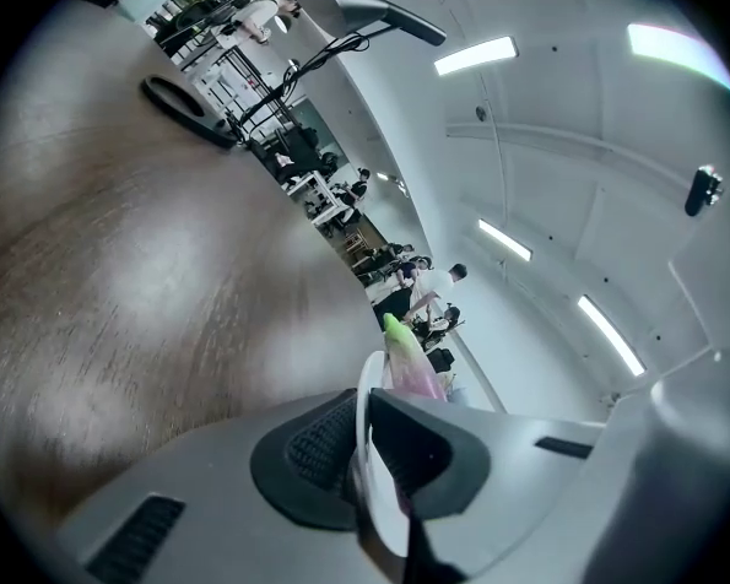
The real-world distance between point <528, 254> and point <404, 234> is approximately 3.062 metres.
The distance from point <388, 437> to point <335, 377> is 0.144 metres.
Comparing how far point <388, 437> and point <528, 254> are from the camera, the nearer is point <388, 437>.
